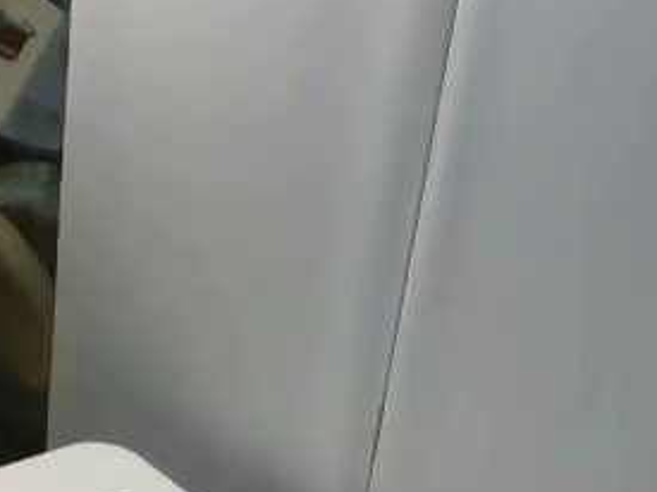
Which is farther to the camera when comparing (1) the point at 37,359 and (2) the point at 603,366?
(1) the point at 37,359

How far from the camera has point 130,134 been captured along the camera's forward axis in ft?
3.888

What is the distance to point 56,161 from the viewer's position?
215.3 centimetres

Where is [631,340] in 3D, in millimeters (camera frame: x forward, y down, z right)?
(848, 55, 177)

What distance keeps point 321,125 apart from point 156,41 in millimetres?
192

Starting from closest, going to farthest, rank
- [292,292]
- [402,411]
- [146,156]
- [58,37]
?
[402,411], [292,292], [146,156], [58,37]

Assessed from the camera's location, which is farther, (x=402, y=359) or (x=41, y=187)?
(x=41, y=187)

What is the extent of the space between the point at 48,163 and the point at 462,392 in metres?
1.318

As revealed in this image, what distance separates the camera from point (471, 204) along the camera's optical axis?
924 mm

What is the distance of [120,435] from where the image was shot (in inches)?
49.92

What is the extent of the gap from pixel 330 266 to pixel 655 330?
0.894 feet

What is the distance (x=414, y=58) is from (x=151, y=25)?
0.277 meters

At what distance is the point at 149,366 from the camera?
48.13 inches

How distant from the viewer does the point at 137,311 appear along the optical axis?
4.009ft

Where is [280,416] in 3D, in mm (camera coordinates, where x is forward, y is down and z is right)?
(1102, 130, -36)

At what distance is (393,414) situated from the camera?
3.308 feet

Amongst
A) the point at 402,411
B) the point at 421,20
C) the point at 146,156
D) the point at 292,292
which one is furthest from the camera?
the point at 146,156

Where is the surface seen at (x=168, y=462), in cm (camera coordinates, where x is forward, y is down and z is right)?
(122.0, 18.3, -13.6)

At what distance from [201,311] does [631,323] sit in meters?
0.415

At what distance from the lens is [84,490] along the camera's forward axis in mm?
1096

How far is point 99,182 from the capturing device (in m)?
1.232

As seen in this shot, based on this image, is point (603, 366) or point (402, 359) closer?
point (603, 366)

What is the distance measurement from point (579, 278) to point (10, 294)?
1.353 m
